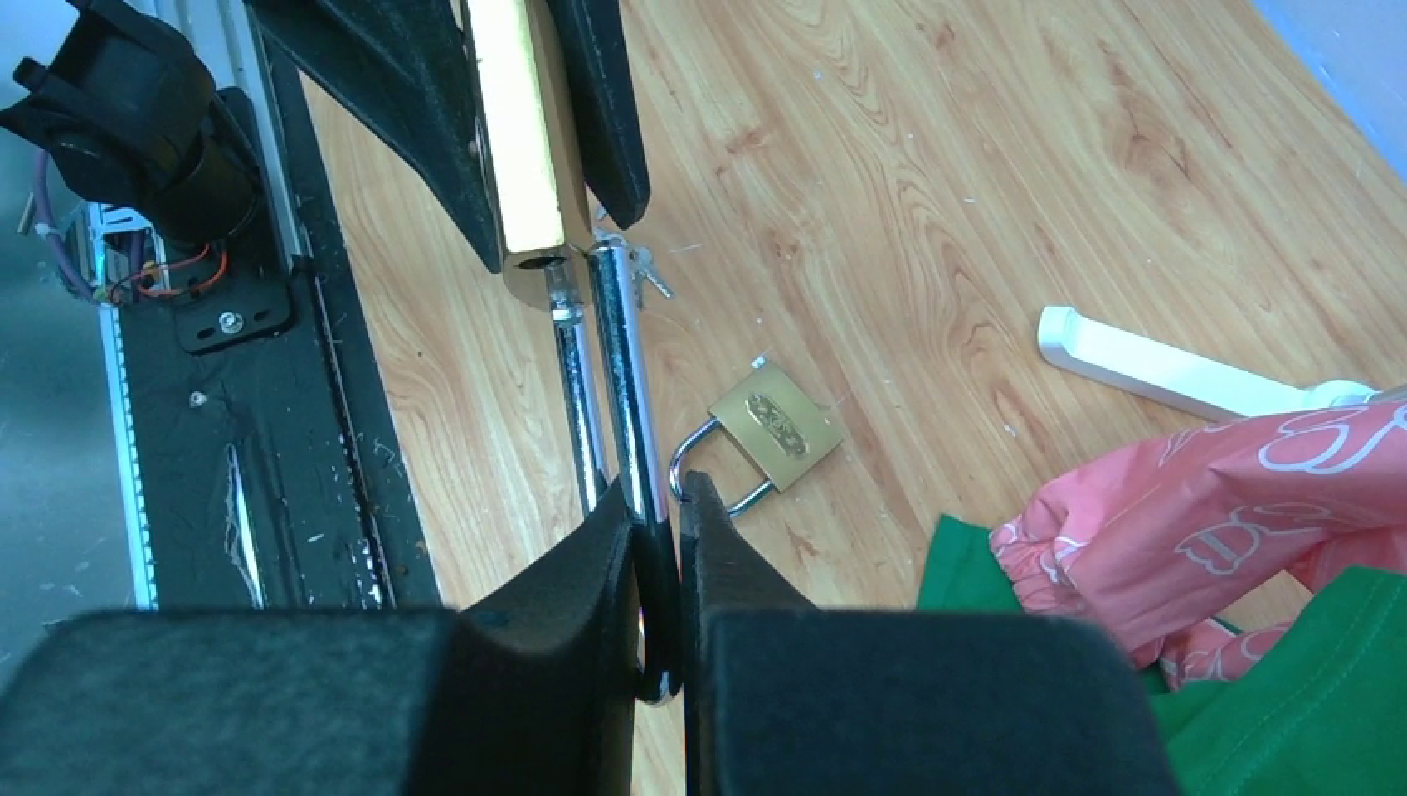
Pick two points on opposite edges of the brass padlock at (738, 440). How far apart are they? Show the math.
Real span: about 6.4 cm
Endpoints: (710, 407), (781, 490)
Span in pixels = sqrt((781 - 710)^2 + (490 - 407)^2) = 109 px
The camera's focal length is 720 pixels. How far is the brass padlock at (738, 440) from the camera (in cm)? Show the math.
Distance = focal length * real span / span in pixels = 720 * 6.4 / 109 = 42.3 cm
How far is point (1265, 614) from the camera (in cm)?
39.7
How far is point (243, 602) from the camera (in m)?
0.40
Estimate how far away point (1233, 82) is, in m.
0.53
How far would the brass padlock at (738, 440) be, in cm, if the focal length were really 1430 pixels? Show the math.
Distance = focal length * real span / span in pixels = 1430 * 6.4 / 109 = 84.0 cm
